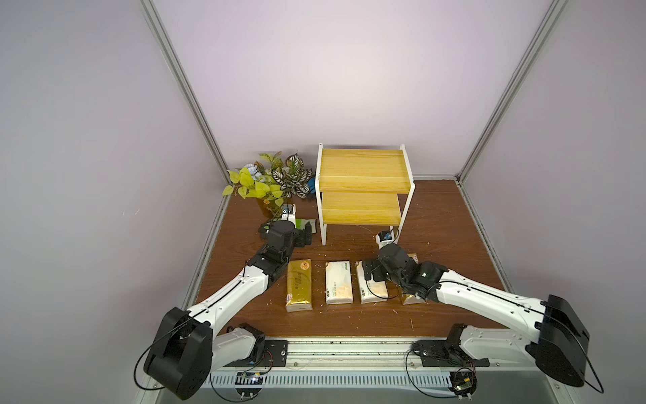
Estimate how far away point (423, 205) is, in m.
1.130
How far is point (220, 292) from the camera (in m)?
0.503
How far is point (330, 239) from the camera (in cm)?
101.3
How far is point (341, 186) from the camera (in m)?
0.750
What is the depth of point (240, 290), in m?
0.521
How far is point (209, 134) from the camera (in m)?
1.043
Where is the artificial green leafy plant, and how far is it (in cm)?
(273, 177), 84.9 cm
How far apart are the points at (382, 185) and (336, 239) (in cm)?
36.2
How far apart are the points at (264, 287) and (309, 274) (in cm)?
28.3
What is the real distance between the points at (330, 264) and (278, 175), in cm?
37.4
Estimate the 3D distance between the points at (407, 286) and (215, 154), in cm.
98.4
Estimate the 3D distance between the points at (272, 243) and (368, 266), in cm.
29.6
